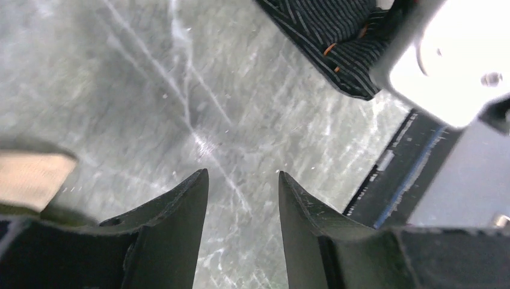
> Should you shift left or right to be lined up with the underwear at (x=337, y=36)?
I'm going with right.
> Tool tip moves 0.09 metres along its heading. Still short of the underwear at (x=337, y=36) afterwards?
yes
